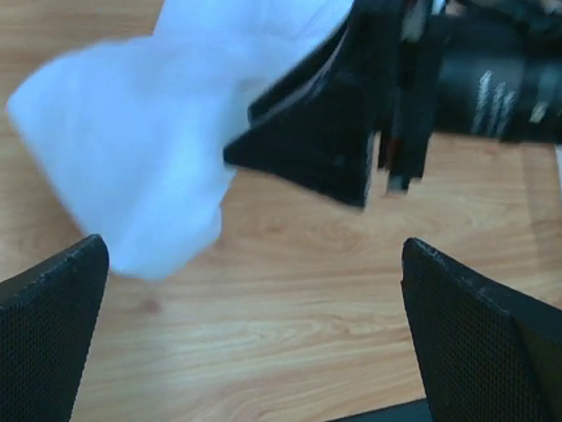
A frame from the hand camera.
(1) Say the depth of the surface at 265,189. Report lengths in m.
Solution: 0.456 metres
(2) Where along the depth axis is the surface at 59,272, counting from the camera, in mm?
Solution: 112 millimetres
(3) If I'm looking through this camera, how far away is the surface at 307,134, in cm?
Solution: 23.1 centimetres
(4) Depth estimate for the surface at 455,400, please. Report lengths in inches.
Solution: 4.4 inches
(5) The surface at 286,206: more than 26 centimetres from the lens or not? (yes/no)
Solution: yes
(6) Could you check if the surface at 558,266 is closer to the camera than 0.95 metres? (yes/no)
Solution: yes
